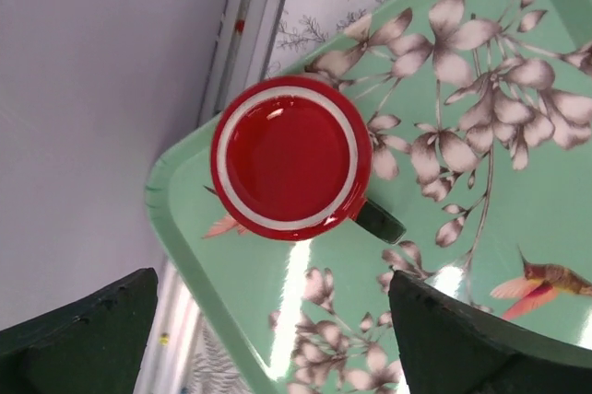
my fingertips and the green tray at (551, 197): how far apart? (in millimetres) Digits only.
209
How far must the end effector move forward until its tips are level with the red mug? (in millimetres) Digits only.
72
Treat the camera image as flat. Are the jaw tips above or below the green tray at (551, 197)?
below
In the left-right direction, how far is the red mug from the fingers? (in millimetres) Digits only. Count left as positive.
-10
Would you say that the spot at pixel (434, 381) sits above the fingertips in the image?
no
